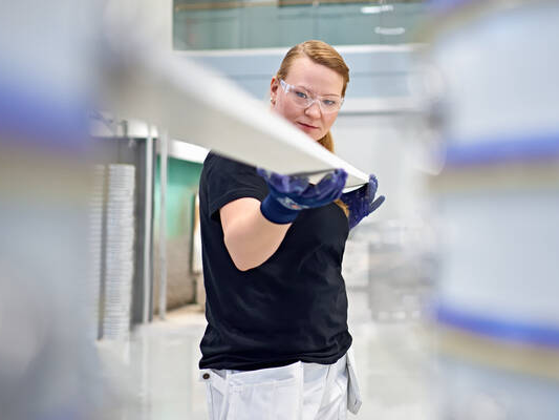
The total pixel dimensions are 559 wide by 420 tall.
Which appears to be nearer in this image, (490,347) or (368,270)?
(490,347)

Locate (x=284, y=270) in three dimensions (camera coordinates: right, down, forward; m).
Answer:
(0.01, 0.11, 0.99)

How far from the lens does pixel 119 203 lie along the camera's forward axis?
500 cm

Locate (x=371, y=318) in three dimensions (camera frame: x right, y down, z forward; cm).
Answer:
(108, 127, 619)

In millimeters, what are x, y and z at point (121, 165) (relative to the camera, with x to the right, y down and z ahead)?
(-1524, -429, 5128)

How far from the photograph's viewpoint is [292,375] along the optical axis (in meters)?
0.96

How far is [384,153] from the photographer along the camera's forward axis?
19.6ft

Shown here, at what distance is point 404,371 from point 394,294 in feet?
8.85

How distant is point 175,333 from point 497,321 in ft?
14.8

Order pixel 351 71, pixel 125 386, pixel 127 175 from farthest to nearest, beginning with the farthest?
pixel 351 71, pixel 127 175, pixel 125 386

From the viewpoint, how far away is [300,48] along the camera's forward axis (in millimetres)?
1057

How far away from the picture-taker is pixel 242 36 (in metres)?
6.65

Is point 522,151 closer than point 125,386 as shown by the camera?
No

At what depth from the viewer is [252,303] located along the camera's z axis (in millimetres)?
978

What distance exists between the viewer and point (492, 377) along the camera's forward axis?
3.83ft

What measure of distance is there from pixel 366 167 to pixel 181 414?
15.2 feet

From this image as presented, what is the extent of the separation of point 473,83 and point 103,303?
116 centimetres

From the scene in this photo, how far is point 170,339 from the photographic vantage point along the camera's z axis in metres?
4.99

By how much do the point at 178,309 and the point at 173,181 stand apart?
5.14 ft

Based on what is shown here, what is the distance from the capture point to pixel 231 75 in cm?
649

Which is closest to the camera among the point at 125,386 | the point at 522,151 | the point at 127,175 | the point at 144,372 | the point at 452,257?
the point at 125,386

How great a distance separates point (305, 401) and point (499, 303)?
1.56 ft
